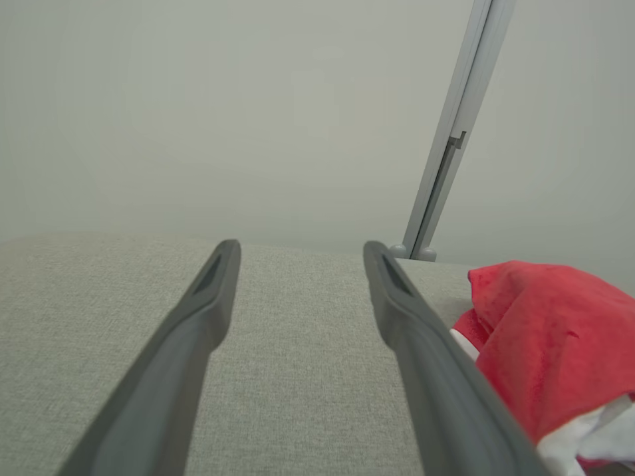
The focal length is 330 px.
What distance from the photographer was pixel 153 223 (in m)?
0.706

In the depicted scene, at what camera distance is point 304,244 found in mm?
734

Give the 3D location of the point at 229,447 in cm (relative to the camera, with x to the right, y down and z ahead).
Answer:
(-5.3, 12.5, 19.2)

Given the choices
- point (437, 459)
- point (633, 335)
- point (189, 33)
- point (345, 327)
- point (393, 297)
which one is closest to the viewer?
point (437, 459)

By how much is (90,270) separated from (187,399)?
335mm

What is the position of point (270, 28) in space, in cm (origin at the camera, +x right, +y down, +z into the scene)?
(-8.0, -35.9, 53.7)

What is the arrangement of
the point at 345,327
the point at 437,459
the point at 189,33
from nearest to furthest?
the point at 437,459, the point at 345,327, the point at 189,33

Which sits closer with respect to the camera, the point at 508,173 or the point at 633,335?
the point at 633,335

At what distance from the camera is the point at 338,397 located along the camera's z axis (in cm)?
23.0

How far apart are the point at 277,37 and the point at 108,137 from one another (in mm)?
383

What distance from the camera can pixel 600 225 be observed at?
0.723 m

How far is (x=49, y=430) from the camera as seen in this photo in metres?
0.186

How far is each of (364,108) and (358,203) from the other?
0.629 feet

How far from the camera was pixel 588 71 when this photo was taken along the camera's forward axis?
1.875 feet

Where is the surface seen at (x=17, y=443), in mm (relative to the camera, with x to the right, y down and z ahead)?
(-174, 120, 177)

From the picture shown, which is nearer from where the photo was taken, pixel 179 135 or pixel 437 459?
pixel 437 459

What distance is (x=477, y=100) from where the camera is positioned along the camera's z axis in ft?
1.963

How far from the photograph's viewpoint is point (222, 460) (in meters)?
0.186

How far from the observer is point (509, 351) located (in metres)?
0.204

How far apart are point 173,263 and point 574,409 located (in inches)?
14.02

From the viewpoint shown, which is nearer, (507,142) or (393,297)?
(393,297)

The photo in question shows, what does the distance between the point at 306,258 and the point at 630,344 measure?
30.3cm

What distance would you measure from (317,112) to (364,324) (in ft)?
1.448
